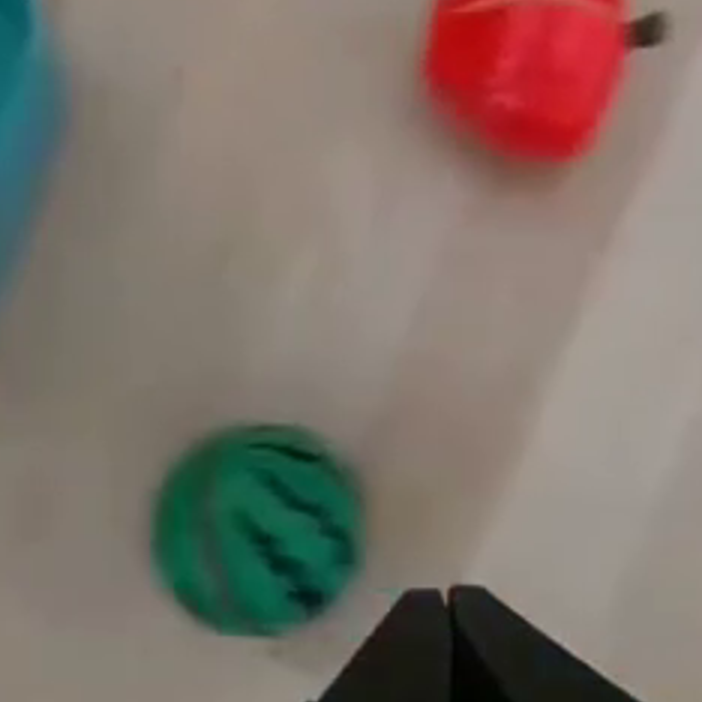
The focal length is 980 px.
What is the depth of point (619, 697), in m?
0.074
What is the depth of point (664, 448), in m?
0.312
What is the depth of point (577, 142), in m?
0.267
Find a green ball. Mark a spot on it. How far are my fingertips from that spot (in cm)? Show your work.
Where the fingertips would meet: at (438, 628), depth ≈ 10.9 cm
Green ball: at (256, 526), depth ≈ 25.9 cm
Forward = object depth - fingertip depth = 25.9 - 10.9 = 15.0 cm
Right of the fingertips ≈ -3.4 cm
Down from the fingertips ≈ -0.2 cm
Straight-line distance = sqrt(forward^2 + right^2 + down^2) = sqrt(15.0^2 + (-3.4)^2 + (-0.2)^2) = 15.4 cm
